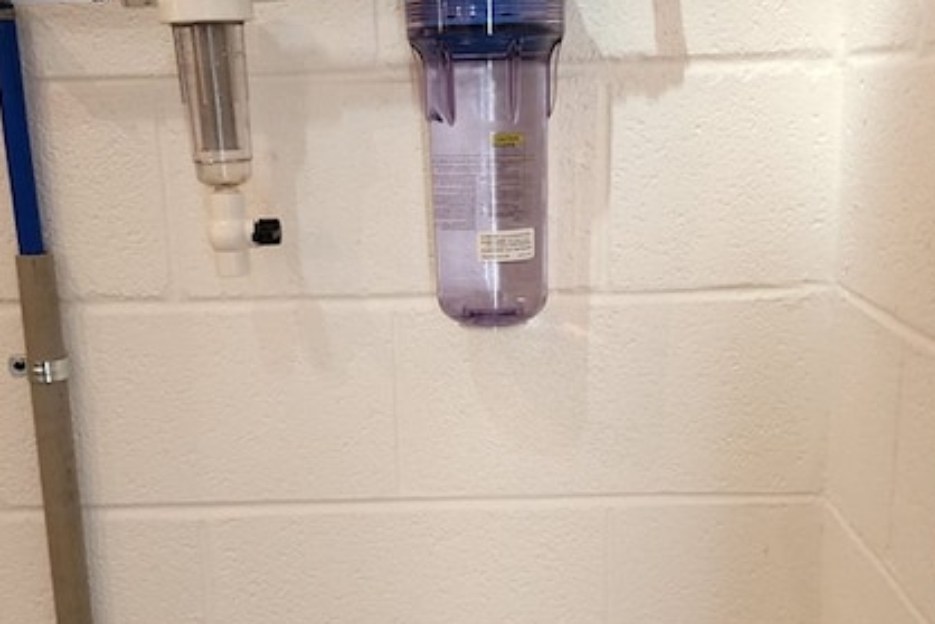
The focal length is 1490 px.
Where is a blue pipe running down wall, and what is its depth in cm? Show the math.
Position in the image: (16, 130)
Edge pixels: (1, 7), (32, 251)
Size in pixels = sqrt((32 - 1)**2 + (251 - 7)**2) = 246 px
Real size ~ 21.7 cm
Distance = focal length * real size / size in pixels = 1490 * 21.7 / 246 = 131.4 cm
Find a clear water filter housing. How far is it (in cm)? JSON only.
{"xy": [488, 112], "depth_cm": 129.8}
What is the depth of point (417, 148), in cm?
136.1
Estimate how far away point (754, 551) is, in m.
1.44
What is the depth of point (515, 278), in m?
1.34
